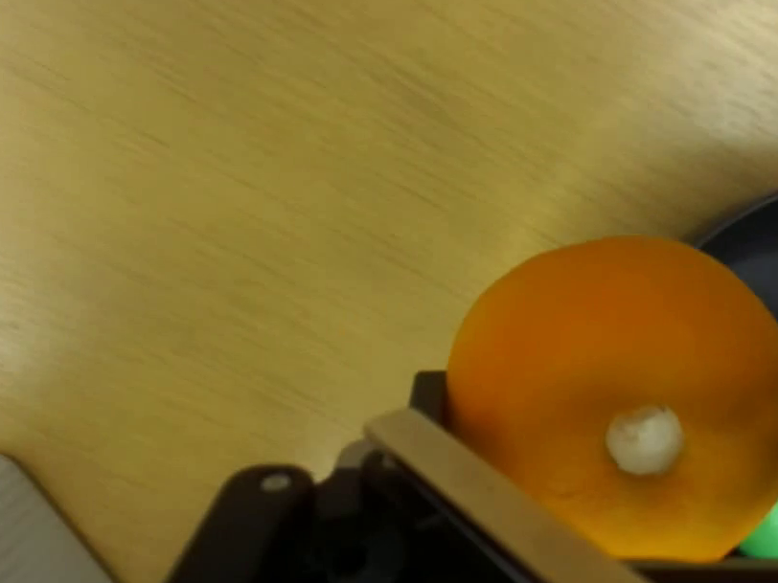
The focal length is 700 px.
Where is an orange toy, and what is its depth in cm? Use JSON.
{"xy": [621, 380], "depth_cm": 12.6}
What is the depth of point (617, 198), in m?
0.28
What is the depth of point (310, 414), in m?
0.31
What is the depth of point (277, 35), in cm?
25.7
